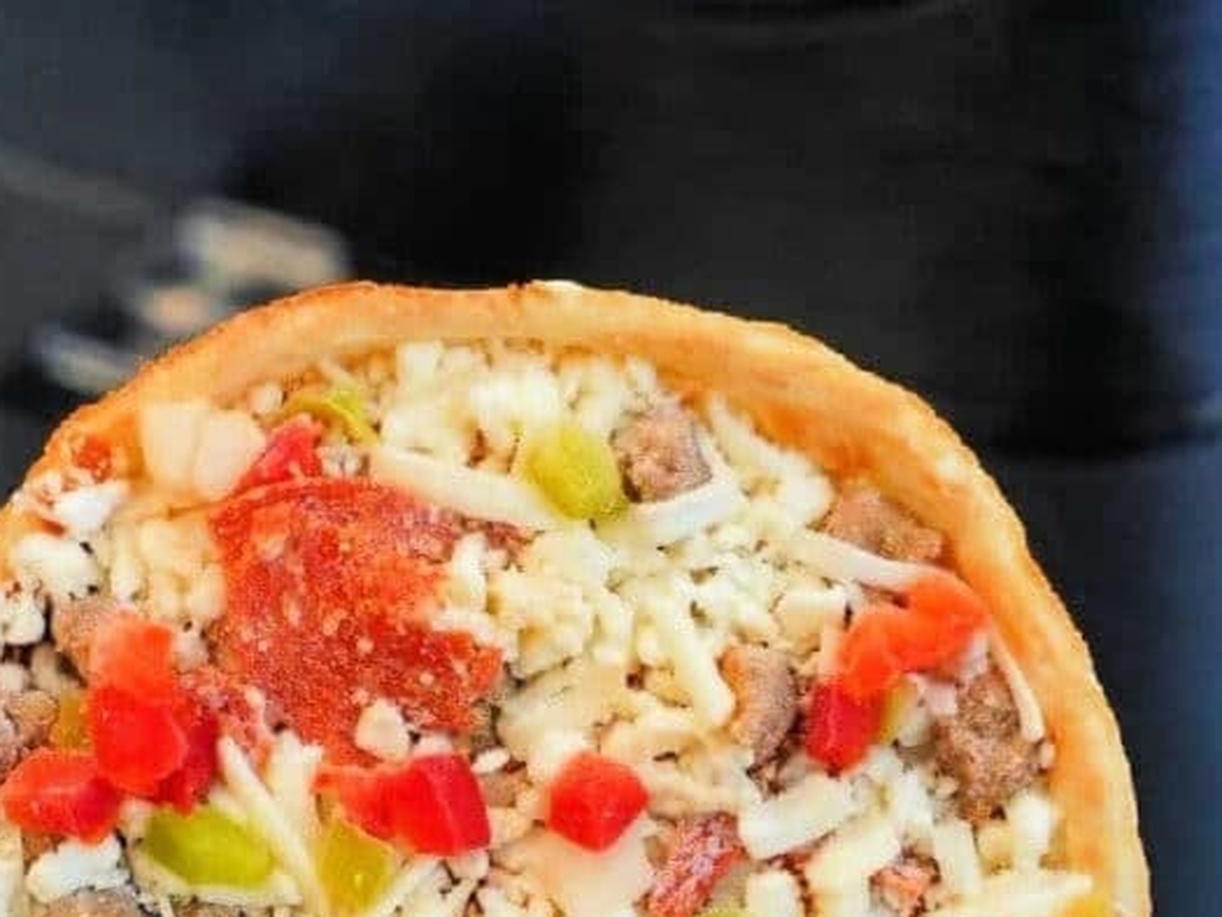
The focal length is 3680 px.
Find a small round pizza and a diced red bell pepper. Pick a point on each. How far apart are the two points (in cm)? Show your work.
Small round pizza: pixel (501, 899), depth ≈ 41.5 cm
Diced red bell pepper: pixel (415, 804), depth ≈ 41.0 cm
Gap across the image ≈ 1.4 cm
Depth gap = 41.5 - 41.0 = 0.5 cm
Distance = √(gap across the image² + depth gap²) = √(1.4² + 0.5²) = 1.5 cm
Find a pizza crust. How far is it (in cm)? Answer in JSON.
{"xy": [1081, 785], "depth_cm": 41.4}
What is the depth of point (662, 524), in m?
0.413
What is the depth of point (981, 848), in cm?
41.8
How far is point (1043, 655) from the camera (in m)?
0.414
